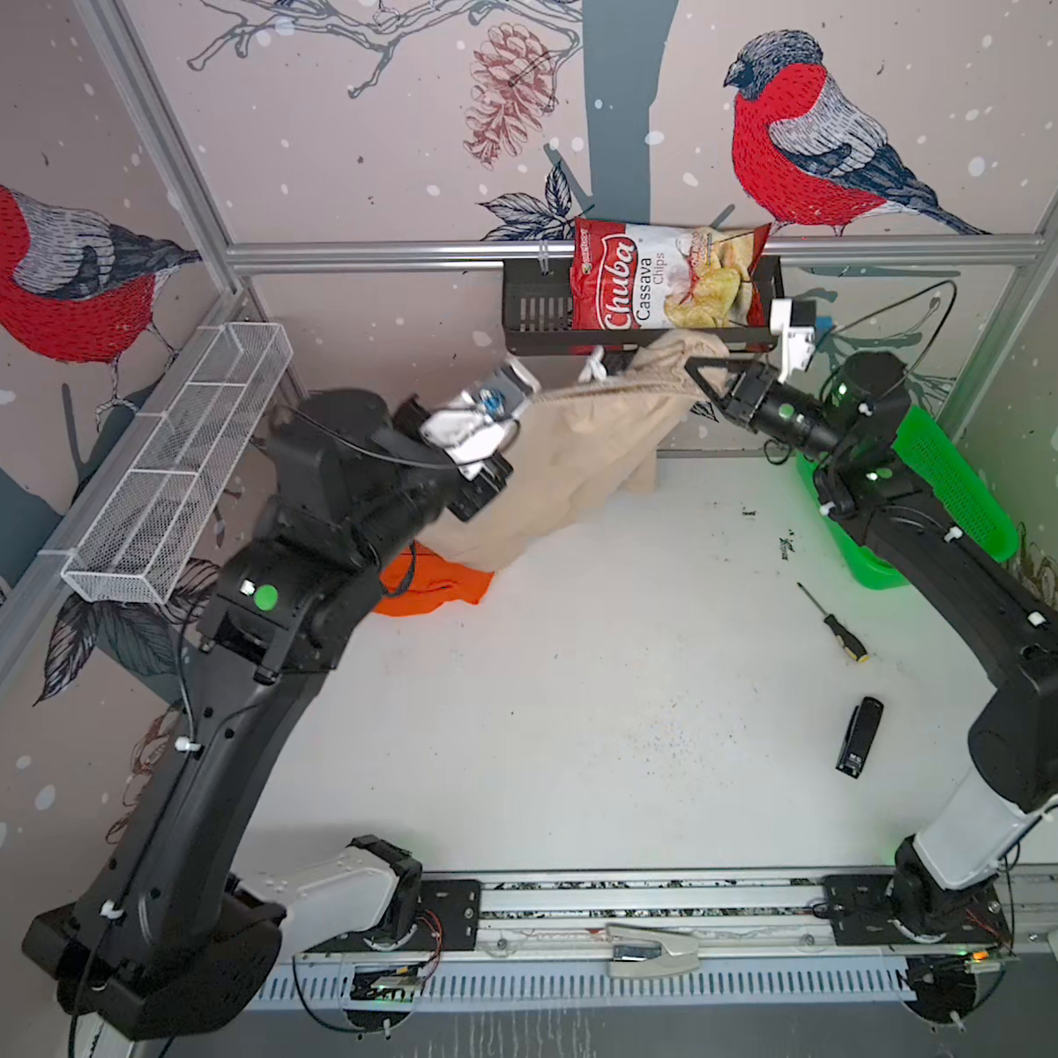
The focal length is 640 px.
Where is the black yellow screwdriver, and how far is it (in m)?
(851, 646), 0.959 m
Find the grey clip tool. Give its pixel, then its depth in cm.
(637, 951), 70.6 cm
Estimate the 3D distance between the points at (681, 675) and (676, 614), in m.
0.097
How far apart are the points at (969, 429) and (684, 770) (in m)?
0.830
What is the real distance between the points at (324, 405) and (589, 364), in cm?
31.7
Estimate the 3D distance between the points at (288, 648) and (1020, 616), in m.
0.519
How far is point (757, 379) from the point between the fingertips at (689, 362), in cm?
9.8
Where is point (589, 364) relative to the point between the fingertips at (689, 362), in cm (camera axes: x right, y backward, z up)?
-11.2, 6.6, -1.7
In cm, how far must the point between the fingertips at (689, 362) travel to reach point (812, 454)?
17.2
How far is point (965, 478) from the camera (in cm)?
107.7
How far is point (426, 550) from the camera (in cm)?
99.3
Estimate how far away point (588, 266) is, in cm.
89.1
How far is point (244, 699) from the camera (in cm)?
37.2
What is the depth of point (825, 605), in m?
1.011
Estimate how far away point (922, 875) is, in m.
0.656
